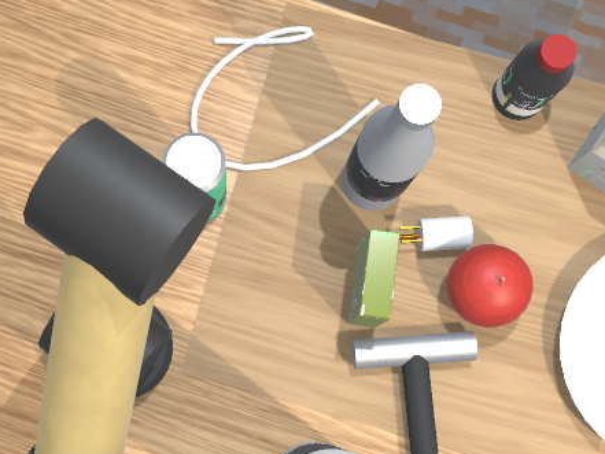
Prompt: What depth would a depth sensor at the camera report for the spot at (591, 336)? (Unit: centimetres) Just the number.
Response: 90.1

Prompt: How far from the camera would you say the spot at (382, 305) is? (Unit: centimetres) Just the number.
Response: 81.4

Prompt: Checking: how far is the spot at (236, 51) from my camera right now? (Unit: centimetres) Just the number.
Response: 93.1

Prompt: What's the distance to the charger at (441, 233) from the camera position? (Unit: centimetres) Just the number.
Response: 88.7

Prompt: distance from the spot at (236, 51) to the charger at (441, 233)? (Unit: centimetres) Just the number.
Response: 26.5

Prompt: What's the depth of the hammer at (423, 442) in this frame? (Unit: centimetres) Just the number.
Response: 85.4

